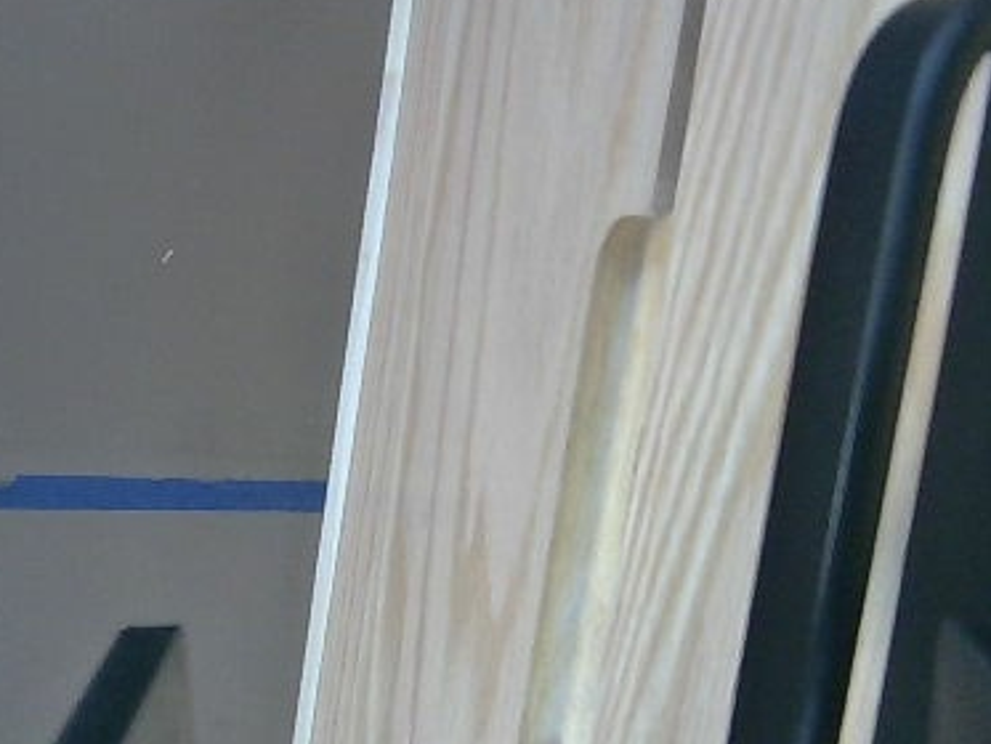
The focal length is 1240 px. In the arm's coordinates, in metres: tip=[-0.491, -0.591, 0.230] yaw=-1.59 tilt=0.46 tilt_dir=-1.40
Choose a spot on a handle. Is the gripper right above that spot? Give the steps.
Handle: at (875, 495)
Where the gripper would land: (188, 410)
Gap right in the picture ≈ 0.022 m
Gap up in the picture ≈ 0.025 m, ignoring height (the point only appears below the landing spot because of the viewpoint)
Picture right, in the arm's axes = (cos(yaw), sin(yaw)) = (cos(-1.59), sin(-1.59)) = (-0.019, -1.000)
Picture up, in the arm's axes = (-sin(yaw), cos(yaw)) = (1.000, -0.019)
Move = gap right × picture right + gap up × picture up = 0.022 × (-0.019, -1.000) + 0.025 × (1.000, -0.019) = (0.025, -0.022) m
Target = tip + move = (-0.491, -0.591) + (0.025, -0.022) = (-0.466, -0.613) m
Length of the move = √(0.025² + (-0.022)²) = 0.033 m
Lined up (within 0.02 m)? 0.033 ≥ 0.02, so no
